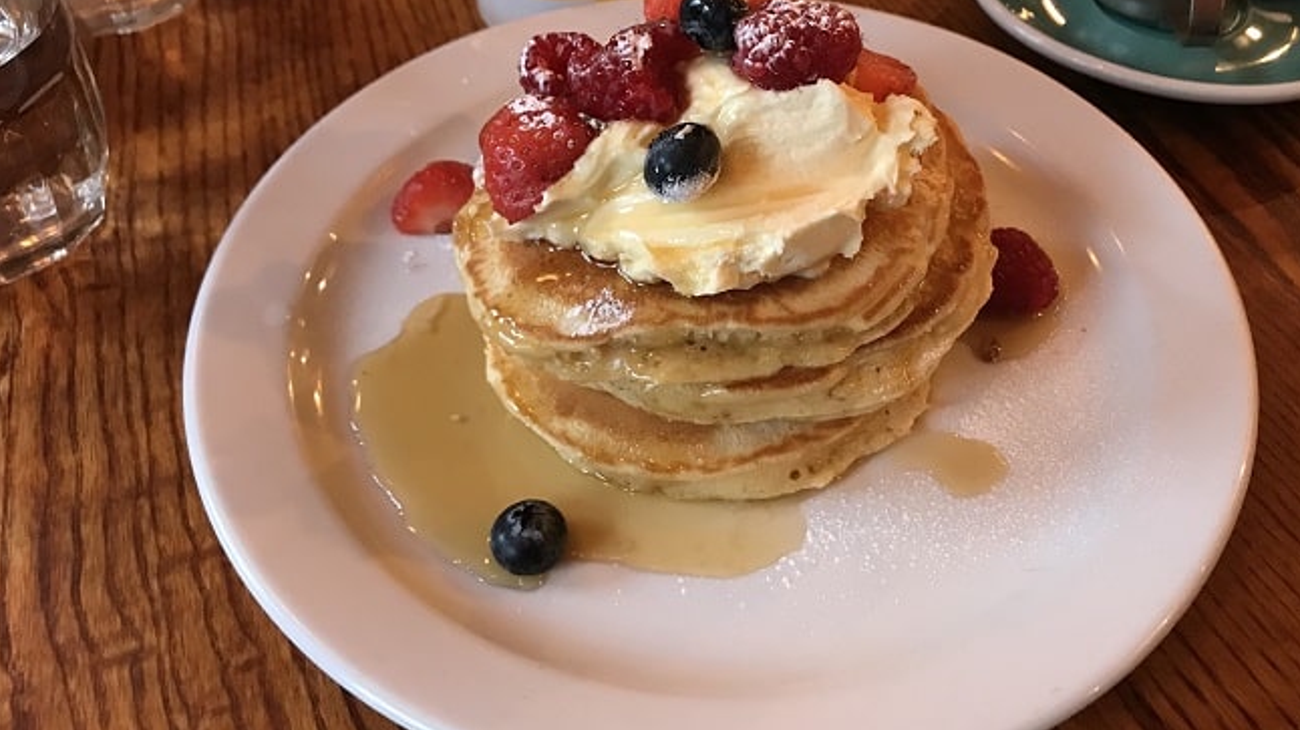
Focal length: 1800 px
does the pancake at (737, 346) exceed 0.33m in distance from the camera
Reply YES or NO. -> YES
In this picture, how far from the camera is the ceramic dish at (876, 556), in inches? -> Estimated at 18.0in.
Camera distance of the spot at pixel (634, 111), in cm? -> I'd say 46.9cm.
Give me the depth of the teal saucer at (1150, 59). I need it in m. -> I'd estimate 0.582m.
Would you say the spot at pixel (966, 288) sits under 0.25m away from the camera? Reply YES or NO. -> NO
